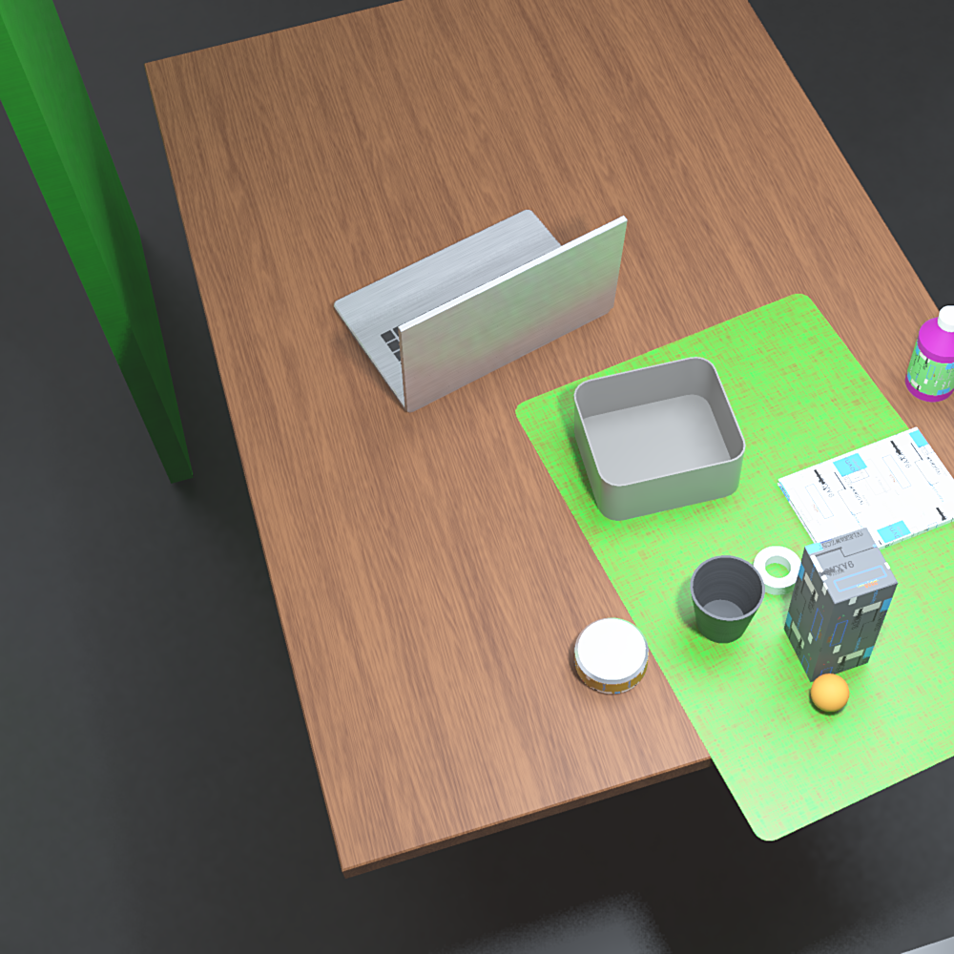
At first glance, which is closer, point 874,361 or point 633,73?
point 874,361

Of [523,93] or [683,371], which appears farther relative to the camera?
[523,93]

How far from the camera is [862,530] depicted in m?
1.550

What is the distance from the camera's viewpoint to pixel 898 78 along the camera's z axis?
127.49 inches

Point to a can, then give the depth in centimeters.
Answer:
(611, 655), 166.4 centimeters

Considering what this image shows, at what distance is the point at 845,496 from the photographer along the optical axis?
70.43 inches

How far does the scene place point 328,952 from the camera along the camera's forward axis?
2.265m

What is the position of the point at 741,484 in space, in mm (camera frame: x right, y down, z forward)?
(333, 9, 1820)

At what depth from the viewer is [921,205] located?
303.0 centimetres

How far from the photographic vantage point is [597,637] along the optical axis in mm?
1678

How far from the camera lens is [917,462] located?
1810mm

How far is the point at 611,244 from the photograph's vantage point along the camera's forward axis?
6.004ft

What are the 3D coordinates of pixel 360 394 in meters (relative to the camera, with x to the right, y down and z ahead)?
(-0.156, -0.110, 1.934)

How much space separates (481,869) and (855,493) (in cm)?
93.1

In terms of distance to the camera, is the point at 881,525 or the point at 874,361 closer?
the point at 881,525

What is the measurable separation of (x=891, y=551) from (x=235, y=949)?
121.6cm

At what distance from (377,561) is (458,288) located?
43.6cm

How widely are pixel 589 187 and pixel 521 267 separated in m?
0.400
